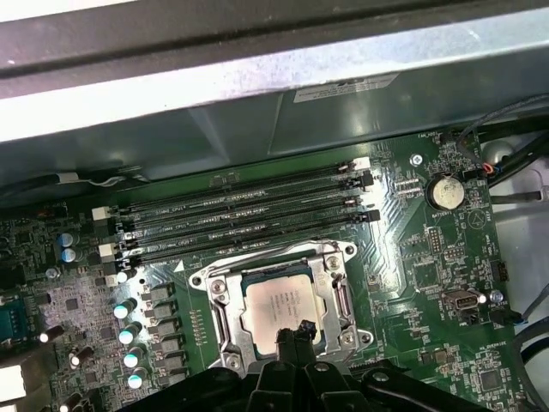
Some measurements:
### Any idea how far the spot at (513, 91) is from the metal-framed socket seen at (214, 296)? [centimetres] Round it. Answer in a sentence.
From the spot at (513, 91) to the metal-framed socket seen at (214, 296) it is 19 cm.

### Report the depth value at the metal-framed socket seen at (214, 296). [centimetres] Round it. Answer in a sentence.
The z-distance from the camera to the metal-framed socket seen at (214, 296) is 20 cm.

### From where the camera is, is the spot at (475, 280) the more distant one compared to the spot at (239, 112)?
Yep.

